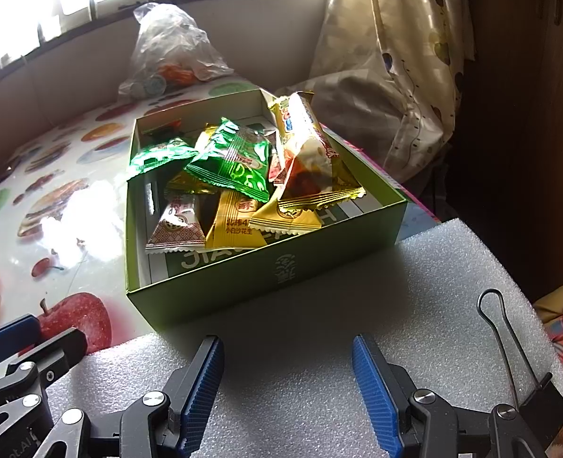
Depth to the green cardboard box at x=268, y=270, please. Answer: 13.5 cm
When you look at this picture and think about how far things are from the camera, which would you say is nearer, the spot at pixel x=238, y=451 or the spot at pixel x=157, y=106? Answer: the spot at pixel x=238, y=451
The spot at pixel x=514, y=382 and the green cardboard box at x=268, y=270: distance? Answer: 13.9 cm
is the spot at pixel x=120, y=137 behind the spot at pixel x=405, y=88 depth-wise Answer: nope
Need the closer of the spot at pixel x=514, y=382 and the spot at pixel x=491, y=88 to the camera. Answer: the spot at pixel x=514, y=382
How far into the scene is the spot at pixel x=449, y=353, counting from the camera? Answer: 11.0 cm
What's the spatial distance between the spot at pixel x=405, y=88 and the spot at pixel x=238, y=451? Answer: 63.0 cm
